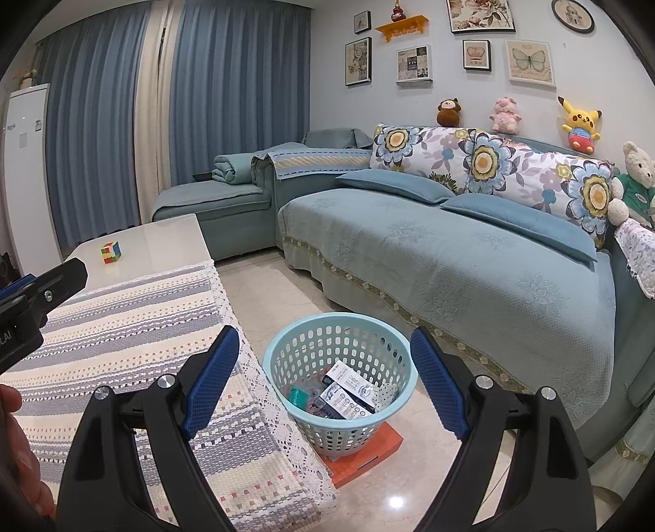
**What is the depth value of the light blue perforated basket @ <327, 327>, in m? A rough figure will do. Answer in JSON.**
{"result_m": 0.53}

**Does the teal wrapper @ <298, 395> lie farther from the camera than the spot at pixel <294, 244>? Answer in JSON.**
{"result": false}

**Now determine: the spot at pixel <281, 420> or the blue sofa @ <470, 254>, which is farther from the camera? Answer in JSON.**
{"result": "blue sofa @ <470, 254>"}

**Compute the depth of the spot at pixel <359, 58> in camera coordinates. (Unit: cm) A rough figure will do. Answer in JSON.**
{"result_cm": 159}

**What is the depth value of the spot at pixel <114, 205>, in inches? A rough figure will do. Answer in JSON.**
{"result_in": 63}

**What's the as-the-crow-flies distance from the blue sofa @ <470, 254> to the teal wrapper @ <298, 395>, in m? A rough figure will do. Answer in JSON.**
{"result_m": 0.55}

